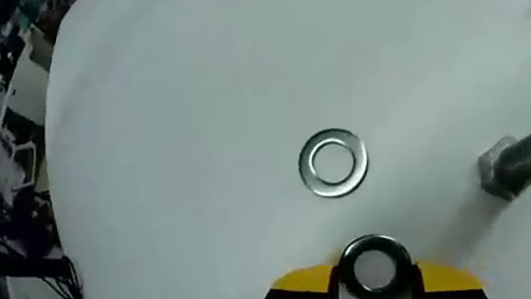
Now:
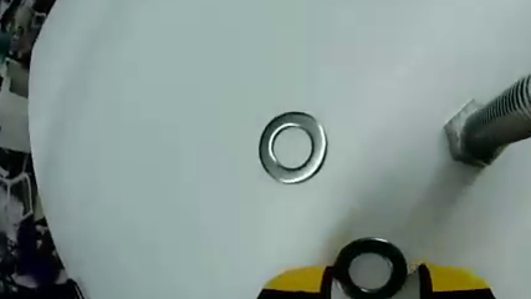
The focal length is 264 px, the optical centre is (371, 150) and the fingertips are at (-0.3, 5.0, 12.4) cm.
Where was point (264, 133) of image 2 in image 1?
[305, 146]
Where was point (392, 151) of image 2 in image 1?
[428, 176]
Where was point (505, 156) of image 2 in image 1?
out of view
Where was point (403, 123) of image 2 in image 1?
[441, 151]
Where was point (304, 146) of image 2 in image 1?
[345, 163]
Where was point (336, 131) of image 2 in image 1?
[378, 152]
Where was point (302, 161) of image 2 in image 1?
[342, 177]
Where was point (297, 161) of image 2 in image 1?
[337, 176]
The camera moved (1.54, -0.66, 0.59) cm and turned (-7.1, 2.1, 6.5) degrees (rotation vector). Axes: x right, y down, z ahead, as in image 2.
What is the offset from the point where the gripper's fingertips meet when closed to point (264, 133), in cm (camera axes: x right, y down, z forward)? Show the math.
Same point in image 1: (305, 146)
Lens distortion: too large to triangulate
Depth by eye ≈ 13.2 cm
Right of the camera ≈ -5.7 cm
Down from the camera ≈ -0.9 cm
Offset = (right, down, depth) - fingertips = (-5.7, -0.9, 13.2) - (-0.3, 5.0, 12.4) = (-5.4, -5.9, 0.8) cm
Between the fingers? no
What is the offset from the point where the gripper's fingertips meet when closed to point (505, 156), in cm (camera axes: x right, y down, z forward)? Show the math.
Same point in image 1: out of view, so can't triangulate
Depth by eye ≈ 13.0 cm
Right of the camera ≈ 7.3 cm
Down from the camera ≈ 0.3 cm
Offset = (right, down, depth) - fingertips = (7.3, 0.3, 13.0) - (-0.3, 5.0, 12.4) = (7.6, -4.7, 0.6) cm
Between the fingers? no
